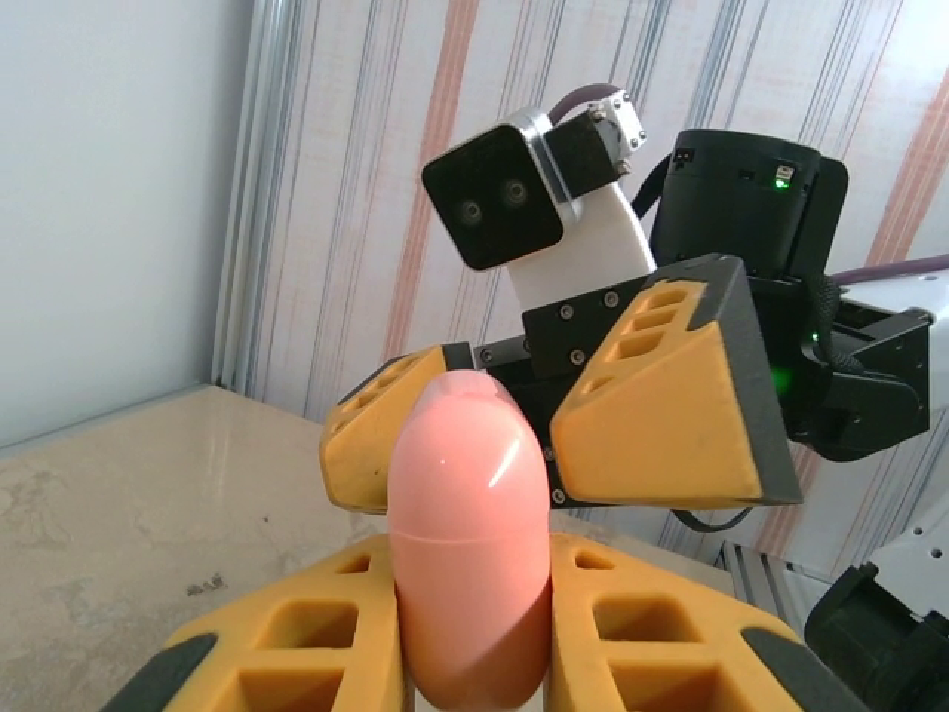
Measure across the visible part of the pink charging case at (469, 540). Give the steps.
Actual span ~ 2.0 cm
Edges: (391, 543), (549, 537)
Apparent span = sqrt((549 - 391)**2 + (543 - 537)**2) = 158 px
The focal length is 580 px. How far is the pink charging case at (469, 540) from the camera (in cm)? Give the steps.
Distance = focal length * actual span / apparent span = 580 * 2.0 / 158 = 7.3 cm
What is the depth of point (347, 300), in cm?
80.3
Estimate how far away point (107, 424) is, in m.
0.645
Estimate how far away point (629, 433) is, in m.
0.106
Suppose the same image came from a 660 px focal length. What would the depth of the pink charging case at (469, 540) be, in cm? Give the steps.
Distance = focal length * actual span / apparent span = 660 * 2.0 / 158 = 8.4 cm
